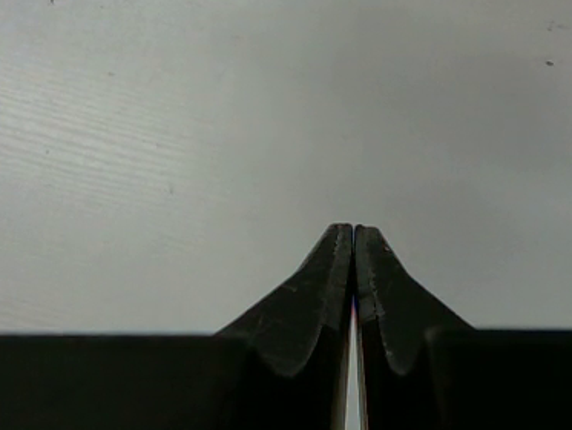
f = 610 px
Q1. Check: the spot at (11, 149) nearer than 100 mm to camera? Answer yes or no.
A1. No.

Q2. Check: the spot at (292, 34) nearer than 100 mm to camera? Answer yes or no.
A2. No.

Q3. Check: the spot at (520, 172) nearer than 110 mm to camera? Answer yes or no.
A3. No.

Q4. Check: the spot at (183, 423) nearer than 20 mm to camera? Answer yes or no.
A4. No.

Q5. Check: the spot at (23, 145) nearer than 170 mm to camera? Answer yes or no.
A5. No.

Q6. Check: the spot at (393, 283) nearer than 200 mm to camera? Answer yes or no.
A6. Yes.

